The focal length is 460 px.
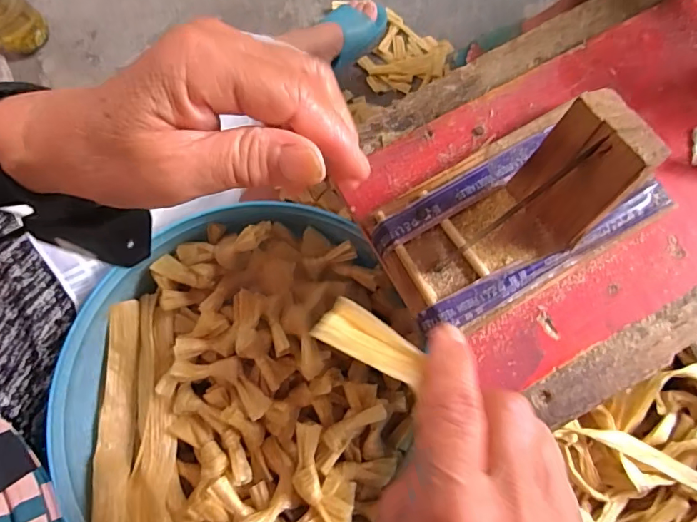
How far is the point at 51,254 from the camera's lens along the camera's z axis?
0.370 meters

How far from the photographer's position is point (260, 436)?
1.222 feet

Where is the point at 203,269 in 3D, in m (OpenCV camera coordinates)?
(-0.118, 0.007, 0.375)

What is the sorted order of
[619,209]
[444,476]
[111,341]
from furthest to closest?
[111,341]
[619,209]
[444,476]

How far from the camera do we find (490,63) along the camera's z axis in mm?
324

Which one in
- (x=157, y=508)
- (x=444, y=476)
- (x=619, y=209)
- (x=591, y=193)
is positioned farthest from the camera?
(x=157, y=508)

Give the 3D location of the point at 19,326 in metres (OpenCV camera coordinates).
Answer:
(-0.253, 0.050, 0.355)

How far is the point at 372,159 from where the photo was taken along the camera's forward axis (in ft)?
0.966

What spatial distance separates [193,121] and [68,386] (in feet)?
0.919

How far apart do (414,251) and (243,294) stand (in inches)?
6.64

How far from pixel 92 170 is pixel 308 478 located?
0.268m

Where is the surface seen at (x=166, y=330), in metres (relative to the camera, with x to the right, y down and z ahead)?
(-0.155, 0.059, 0.391)

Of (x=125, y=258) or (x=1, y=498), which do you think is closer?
(x=125, y=258)

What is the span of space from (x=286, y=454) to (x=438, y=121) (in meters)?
0.278

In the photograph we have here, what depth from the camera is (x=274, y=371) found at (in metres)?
0.360

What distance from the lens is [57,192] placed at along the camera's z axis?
0.202 metres

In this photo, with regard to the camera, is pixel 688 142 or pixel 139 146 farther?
pixel 688 142

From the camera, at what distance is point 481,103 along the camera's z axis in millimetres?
300

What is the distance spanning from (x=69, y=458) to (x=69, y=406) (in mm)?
37

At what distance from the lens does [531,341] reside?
10.34 inches

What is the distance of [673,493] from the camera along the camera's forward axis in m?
0.582

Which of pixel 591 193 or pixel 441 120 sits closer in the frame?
pixel 591 193

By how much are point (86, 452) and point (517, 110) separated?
0.401m
